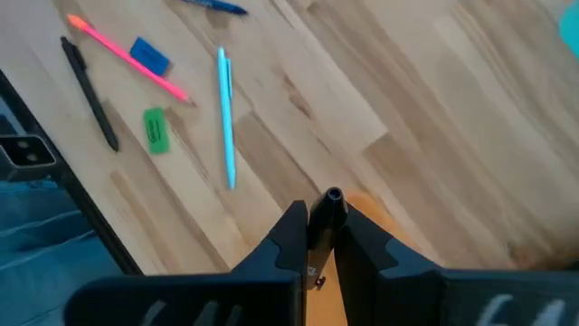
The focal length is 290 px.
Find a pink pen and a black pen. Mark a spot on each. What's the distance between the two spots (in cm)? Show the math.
Pink pen: pixel (75, 19), depth ≈ 32.6 cm
Black pen: pixel (71, 50), depth ≈ 33.0 cm
Gap in the image plane ≈ 3.4 cm
Depth gap = 33.0 - 32.6 = 0.4 cm
Straight-line distance = sqrt(gap in the image plane^2 + depth gap^2) = sqrt(3.4^2 + 0.4^2) = 3.4 cm
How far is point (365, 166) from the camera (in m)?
0.29
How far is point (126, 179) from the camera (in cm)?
33.6
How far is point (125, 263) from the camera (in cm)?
34.3
